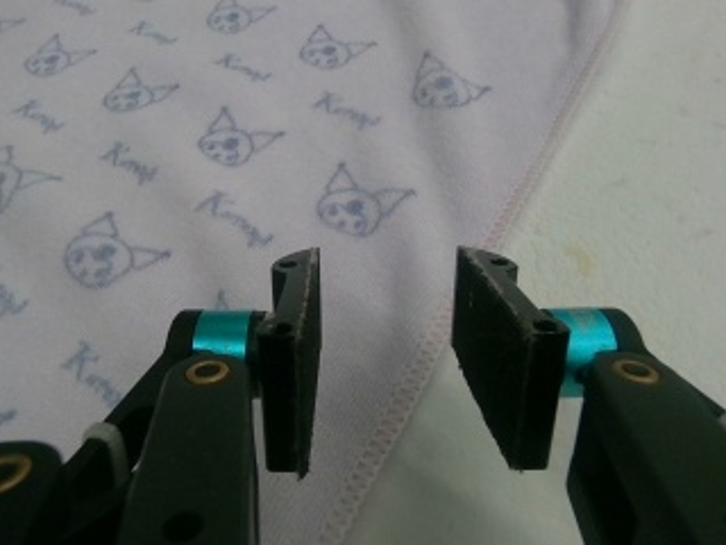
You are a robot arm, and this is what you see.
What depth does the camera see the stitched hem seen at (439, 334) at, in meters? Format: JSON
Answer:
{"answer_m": 0.131}
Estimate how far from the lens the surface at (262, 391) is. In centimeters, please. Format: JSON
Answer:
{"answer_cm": 7.2}
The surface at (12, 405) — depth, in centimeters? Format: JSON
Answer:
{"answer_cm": 12.6}
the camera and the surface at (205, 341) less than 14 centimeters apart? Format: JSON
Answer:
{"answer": true}
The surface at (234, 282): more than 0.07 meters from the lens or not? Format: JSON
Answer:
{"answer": true}
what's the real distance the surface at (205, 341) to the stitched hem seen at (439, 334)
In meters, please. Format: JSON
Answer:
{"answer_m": 0.070}
